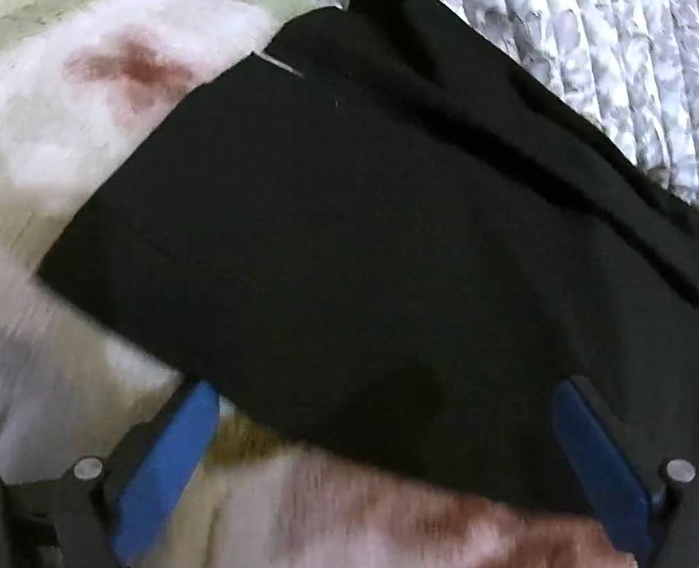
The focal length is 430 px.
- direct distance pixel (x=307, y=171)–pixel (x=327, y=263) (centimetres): 4.0
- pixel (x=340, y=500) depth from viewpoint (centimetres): 11.3
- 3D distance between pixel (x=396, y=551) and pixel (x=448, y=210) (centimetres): 13.5
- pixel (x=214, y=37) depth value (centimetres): 17.9
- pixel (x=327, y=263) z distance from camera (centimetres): 14.2
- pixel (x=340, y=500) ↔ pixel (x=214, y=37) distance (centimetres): 20.6
